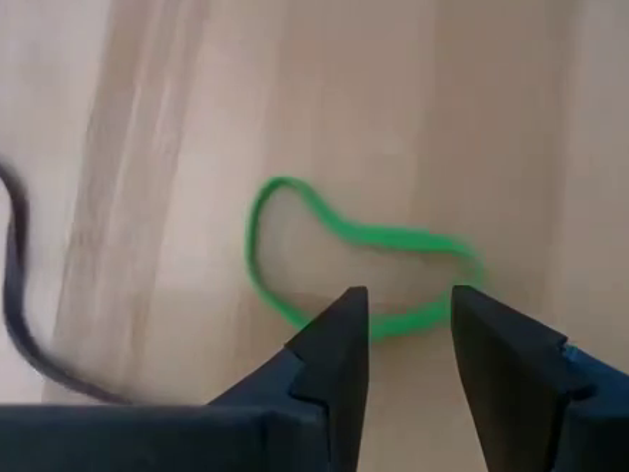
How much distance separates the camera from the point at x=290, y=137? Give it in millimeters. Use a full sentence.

From where the picture was taken, the point at x=290, y=137 is about 141 mm away.

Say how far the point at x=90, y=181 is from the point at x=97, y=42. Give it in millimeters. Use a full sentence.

A string stretched from the point at x=90, y=181 to the point at x=97, y=42 would measure 41 mm.

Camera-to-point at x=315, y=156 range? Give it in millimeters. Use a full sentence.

The depth of the point at x=315, y=156 is 141 mm.

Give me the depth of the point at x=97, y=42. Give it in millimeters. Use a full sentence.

In camera coordinates, the point at x=97, y=42 has a depth of 139 mm.

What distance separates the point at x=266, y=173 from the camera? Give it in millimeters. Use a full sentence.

From where the picture was taken, the point at x=266, y=173 is about 140 mm away.

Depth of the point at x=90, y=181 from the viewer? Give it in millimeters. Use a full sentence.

From the viewpoint of this photo, the point at x=90, y=181 is 137 mm away.

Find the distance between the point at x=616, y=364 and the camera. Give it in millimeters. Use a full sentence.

As far as I can tell, the point at x=616, y=364 is 143 mm from the camera.

